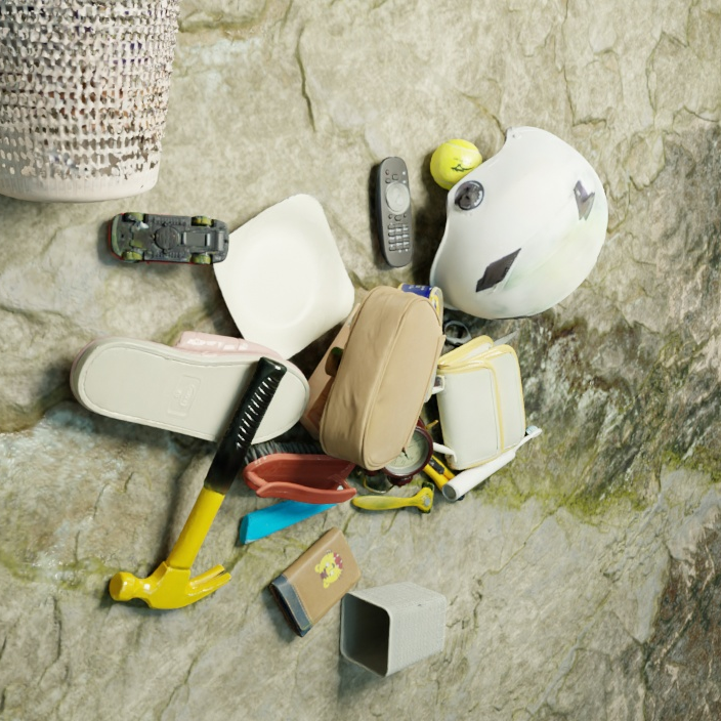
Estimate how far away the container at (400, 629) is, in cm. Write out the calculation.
Opposite edges: (340, 626), (445, 626)
Real span across the line of sight: about 13.6 cm
Span in pixels = 445 - 340 = 105 px
Focal length: about 940 px
Depth = focal length * real span / span in pixels = 940 * 13.6 / 105 = 121.8 cm
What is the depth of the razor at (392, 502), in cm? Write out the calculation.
Opposite edges: (351, 499), (433, 499)
Real span across the line of sight: about 10.6 cm
Span in pixels = 433 - 351 = 82 px
Depth = focal length * real span / span in pixels = 940 * 10.6 / 82 = 121.5 cm
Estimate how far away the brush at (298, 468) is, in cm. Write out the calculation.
Opposite edges: (242, 474), (356, 490)
Real span across the line of sight: about 13.3 cm
Span in pixels = sqrt((356 - 242)^2 + (490 - 474)^2) = 115 px
Depth = focal length * real span / span in pixels = 940 * 13.3 / 115 = 108.7 cm
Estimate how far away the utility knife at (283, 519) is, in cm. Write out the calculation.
Opposite edges: (238, 544), (334, 503)
Real span across the line of sight: about 12.5 cm
Span in pixels = sqrt((334 - 238)^2 + (544 - 503)^2) = 104 px
Depth = focal length * real span / span in pixels = 940 * 12.5 / 104 = 113.0 cm
